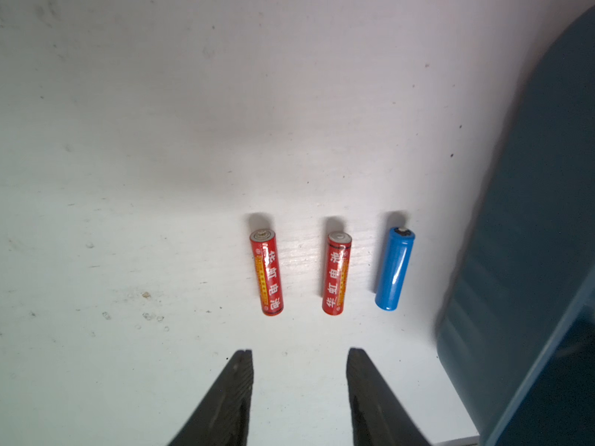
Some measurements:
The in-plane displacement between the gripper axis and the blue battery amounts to 51 millimetres right and 1 millimetre up.
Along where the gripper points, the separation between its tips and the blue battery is 52 millimetres.
